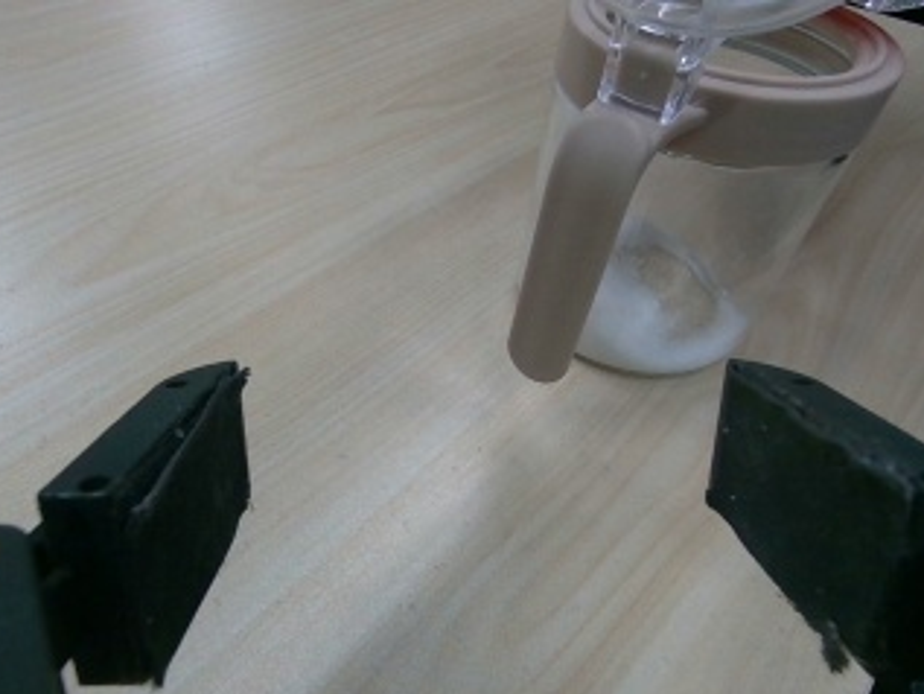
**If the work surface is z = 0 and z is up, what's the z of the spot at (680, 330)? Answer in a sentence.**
It's 0.8 inches up.

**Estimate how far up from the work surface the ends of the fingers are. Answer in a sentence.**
The tips are 2.4 inches up.

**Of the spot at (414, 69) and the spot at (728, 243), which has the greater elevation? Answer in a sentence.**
It's the spot at (728, 243).

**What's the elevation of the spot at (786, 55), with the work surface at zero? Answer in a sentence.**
Its height is 3.2 inches.

